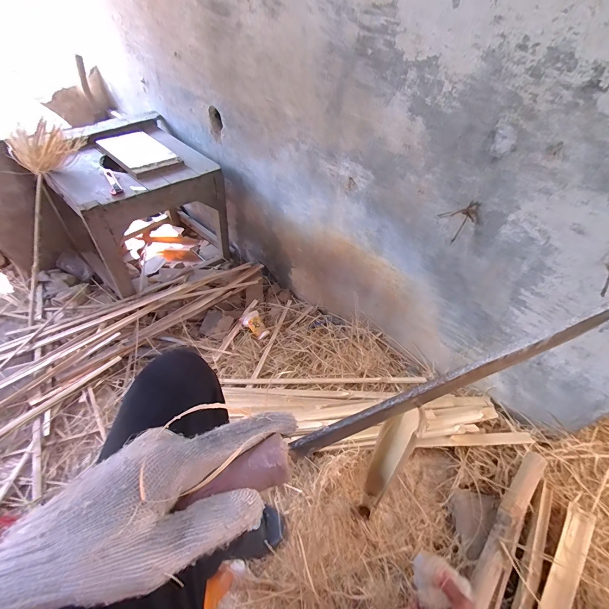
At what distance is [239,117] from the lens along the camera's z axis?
2.994ft

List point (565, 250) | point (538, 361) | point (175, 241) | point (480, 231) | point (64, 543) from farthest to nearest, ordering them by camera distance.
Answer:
point (175, 241) → point (538, 361) → point (480, 231) → point (565, 250) → point (64, 543)

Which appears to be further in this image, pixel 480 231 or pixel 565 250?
pixel 480 231

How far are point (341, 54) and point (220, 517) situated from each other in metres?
0.769

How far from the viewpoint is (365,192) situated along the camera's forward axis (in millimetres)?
760

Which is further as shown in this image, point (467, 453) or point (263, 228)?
point (263, 228)

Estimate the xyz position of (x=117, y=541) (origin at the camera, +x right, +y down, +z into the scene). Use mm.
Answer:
(-99, 125, 163)

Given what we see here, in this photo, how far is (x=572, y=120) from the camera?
454 mm

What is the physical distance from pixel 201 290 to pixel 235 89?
0.650 m

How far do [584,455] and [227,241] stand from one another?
50.29 inches

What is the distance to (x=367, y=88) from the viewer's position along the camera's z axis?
0.624 meters

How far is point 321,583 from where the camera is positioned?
0.619m

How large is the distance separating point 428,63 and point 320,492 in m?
0.897

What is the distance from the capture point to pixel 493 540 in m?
0.616

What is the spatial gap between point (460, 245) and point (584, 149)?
0.802 ft

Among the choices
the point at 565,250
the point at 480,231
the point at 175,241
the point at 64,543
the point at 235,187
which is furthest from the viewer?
the point at 175,241

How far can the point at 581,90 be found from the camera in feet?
1.421

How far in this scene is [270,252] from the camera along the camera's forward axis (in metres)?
1.259

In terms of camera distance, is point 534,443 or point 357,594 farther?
point 534,443

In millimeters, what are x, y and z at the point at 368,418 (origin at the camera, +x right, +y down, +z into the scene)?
(43, 77, 207)

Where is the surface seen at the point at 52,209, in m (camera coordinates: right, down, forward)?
(-0.872, -0.329, 1.066)

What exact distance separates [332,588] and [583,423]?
0.668m

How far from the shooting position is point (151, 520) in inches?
6.83
